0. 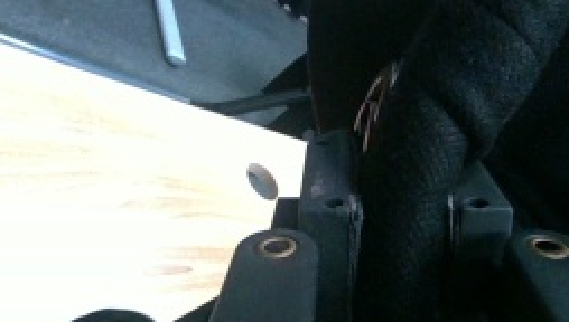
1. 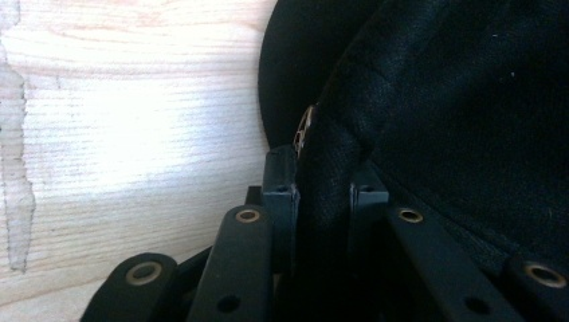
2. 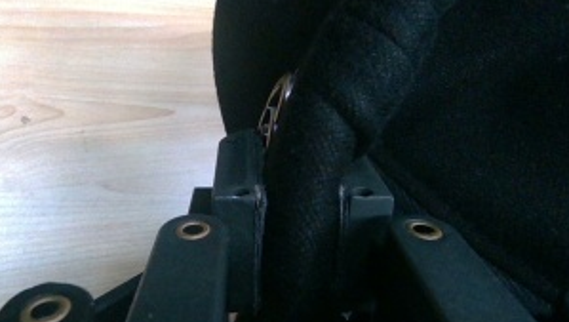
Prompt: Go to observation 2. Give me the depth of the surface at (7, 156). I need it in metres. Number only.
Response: 0.210

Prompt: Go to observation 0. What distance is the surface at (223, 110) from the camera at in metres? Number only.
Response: 1.596

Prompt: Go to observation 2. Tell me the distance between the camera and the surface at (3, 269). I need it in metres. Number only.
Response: 0.187

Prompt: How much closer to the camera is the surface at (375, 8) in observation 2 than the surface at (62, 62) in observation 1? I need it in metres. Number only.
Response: 0.041

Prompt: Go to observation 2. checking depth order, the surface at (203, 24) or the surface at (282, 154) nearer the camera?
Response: surface at (282, 154)

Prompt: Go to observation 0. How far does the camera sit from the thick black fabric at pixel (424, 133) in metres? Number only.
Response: 0.076

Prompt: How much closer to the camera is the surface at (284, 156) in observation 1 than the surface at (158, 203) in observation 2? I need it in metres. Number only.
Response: 0.151

